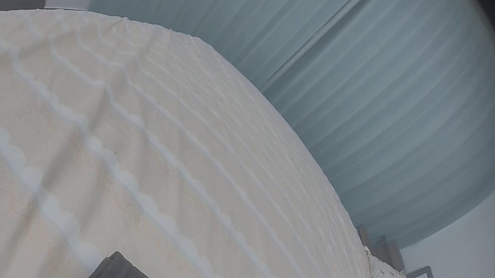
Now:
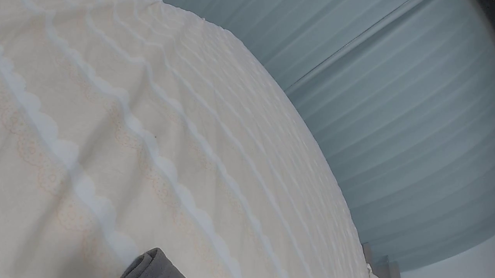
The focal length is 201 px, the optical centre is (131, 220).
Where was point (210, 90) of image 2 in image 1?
[174, 100]
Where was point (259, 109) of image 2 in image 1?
[228, 110]
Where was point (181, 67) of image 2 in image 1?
[144, 83]
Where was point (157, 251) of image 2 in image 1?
[116, 254]
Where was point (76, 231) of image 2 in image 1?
[44, 244]
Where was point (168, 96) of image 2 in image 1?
[129, 113]
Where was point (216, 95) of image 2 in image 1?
[180, 104]
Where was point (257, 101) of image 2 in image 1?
[226, 103]
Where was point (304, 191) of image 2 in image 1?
[282, 183]
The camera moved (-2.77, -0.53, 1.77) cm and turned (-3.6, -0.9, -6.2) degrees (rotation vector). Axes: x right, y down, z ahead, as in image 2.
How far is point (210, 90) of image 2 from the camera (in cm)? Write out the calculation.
Match in image 1: (174, 100)
Lens distortion: too large to triangulate
Estimated depth ≈ 28.2 cm
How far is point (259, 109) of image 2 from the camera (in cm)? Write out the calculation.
Match in image 1: (228, 110)
Lens distortion: too large to triangulate
Estimated depth ≈ 37.8 cm
